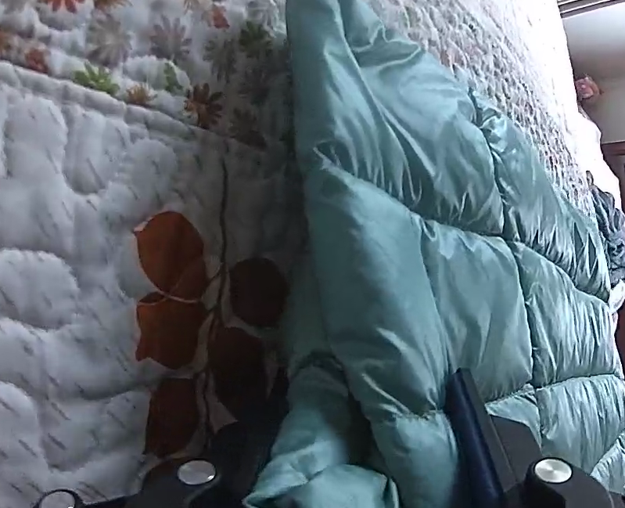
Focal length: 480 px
the surface at (x=30, y=138) distance from lens ... 3.7 inches
camera-to-teal quilted puffer jacket at (x=435, y=257) distance ... 5.1 inches
the surface at (x=364, y=348) z distance from camera ... 4.0 inches
the surface at (x=2, y=308)–the teal quilted puffer jacket at (x=435, y=257) distance ... 4.3 inches
relative depth the surface at (x=133, y=333) wrt the surface at (x=2, y=308) ... 0.9 inches
the surface at (x=30, y=138) / the surface at (x=565, y=27) distance ... 104.3 inches
farther from camera (the surface at (x=565, y=27) vs the surface at (x=289, y=229)) ... the surface at (x=565, y=27)
viewer distance to the surface at (x=35, y=154) ... 3.7 inches
